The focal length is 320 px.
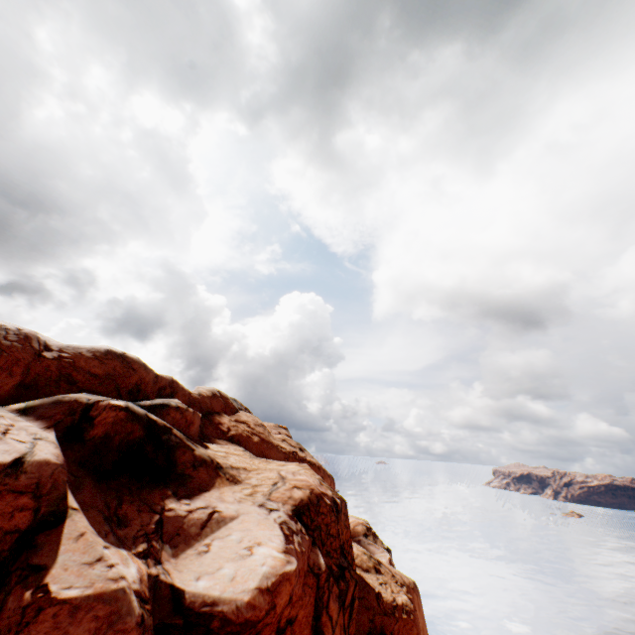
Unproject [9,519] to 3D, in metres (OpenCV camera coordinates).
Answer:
(-10.75, 7.04, 11.08)

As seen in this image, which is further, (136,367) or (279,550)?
(136,367)

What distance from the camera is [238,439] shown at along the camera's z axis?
31156 millimetres

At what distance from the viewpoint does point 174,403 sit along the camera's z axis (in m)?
23.7

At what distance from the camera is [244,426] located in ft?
110

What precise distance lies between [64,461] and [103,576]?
231 inches

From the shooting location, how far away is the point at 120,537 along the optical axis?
1298 cm

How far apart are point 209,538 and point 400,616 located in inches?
644

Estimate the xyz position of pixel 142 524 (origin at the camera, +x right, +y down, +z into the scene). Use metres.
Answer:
(-7.83, 9.24, 14.19)

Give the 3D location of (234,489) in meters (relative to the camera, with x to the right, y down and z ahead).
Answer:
(-5.13, 10.67, 19.67)

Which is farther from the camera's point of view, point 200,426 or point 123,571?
point 200,426

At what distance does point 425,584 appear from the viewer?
6397 centimetres

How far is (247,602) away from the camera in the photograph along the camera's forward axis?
466 inches

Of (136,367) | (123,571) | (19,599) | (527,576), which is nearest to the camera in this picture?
(19,599)

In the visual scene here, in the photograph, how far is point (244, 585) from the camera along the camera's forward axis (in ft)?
40.8

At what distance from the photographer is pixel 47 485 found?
12344mm

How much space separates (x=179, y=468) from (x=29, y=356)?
12.1 m

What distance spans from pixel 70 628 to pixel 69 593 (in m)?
0.86

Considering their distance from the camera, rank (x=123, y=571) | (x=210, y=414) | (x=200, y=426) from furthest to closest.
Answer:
1. (x=210, y=414)
2. (x=200, y=426)
3. (x=123, y=571)

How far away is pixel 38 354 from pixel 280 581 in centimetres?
2040

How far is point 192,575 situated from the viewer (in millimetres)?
13047

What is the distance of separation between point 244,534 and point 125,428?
8.83 metres

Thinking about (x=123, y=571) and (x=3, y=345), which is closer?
(x=123, y=571)
